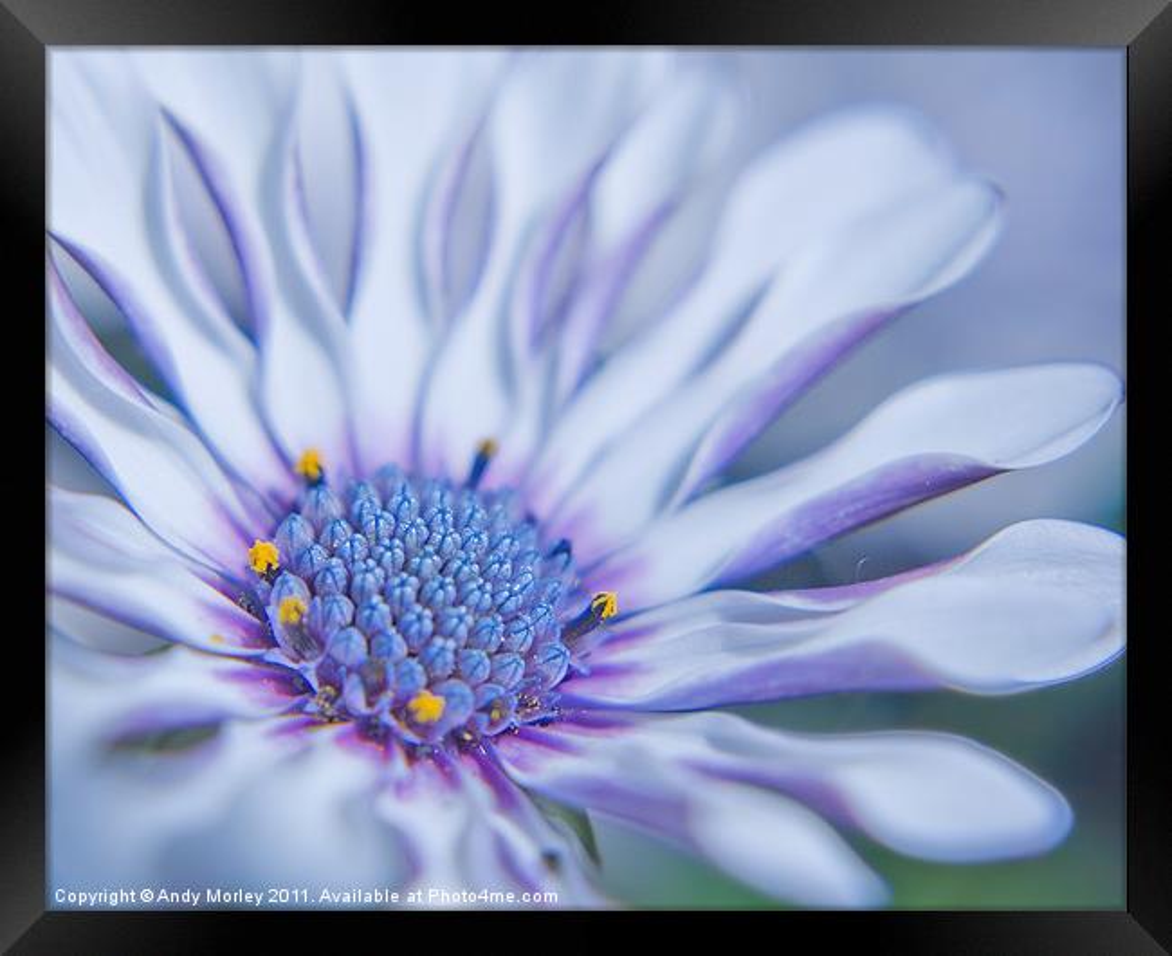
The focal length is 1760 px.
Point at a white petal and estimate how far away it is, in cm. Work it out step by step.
Position in the image: (882, 630)
Edge pixels: (568, 684), (1120, 592)
Size in the image = √((1120 - 568)² + (684 - 592)²) = 560 px
Actual size ≈ 2.6 cm
Depth = focal length · actual size / size in the image = 1760 · 2.6 / 560 = 8.2 cm
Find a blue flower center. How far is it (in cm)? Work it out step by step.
Position in the image: (422, 605)
Edge pixels: (253, 554), (570, 652)
Size in the image = √((570 - 253)² + (652 - 554)²) = 332 px
Actual size ≈ 1.5 cm
Depth = focal length · actual size / size in the image = 1760 · 1.5 / 332 = 8.0 cm
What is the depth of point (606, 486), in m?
0.085
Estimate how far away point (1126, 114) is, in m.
0.083
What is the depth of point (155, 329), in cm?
8.3
